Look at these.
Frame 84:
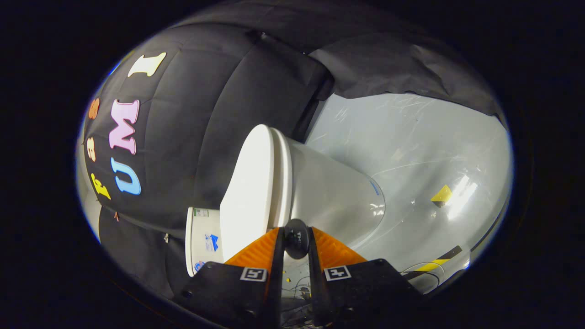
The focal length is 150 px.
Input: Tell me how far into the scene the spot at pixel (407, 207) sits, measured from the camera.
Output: The camera is 0.345 meters from the spot at pixel (407, 207).
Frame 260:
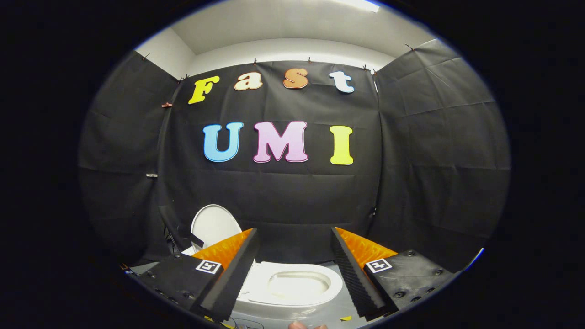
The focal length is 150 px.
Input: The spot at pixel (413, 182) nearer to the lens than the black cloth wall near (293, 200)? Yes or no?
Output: Yes
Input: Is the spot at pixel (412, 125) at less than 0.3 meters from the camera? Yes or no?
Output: No
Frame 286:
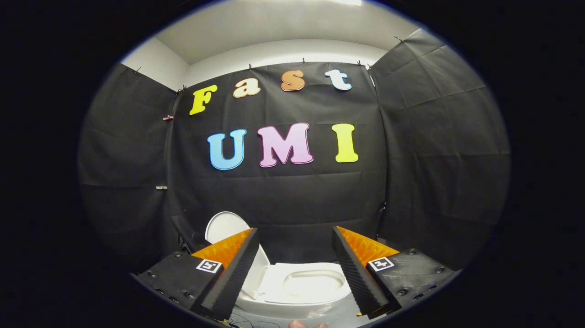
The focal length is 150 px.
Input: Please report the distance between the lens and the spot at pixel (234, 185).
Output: Around 1.021 meters.
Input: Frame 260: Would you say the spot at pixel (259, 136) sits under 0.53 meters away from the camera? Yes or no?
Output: No
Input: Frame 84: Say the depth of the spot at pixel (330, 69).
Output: 0.635 meters.
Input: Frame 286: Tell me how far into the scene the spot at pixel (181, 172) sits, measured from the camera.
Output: 1.030 meters.
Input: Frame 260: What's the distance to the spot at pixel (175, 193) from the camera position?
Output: About 0.946 meters from the camera.
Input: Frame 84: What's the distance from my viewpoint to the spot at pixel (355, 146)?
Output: It's roughly 0.611 meters from the lens.
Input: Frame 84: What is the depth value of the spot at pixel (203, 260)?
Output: I'd say 0.333 meters.
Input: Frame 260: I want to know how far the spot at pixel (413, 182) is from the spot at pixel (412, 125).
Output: Estimated: 0.401 meters.
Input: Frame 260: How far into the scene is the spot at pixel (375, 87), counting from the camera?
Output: I'd say 0.942 meters.
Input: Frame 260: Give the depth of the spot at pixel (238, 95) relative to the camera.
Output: Its depth is about 0.984 meters.
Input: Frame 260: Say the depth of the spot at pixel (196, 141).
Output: The spot at pixel (196, 141) sits about 0.973 meters away.
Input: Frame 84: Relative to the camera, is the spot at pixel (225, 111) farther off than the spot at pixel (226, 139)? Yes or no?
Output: No
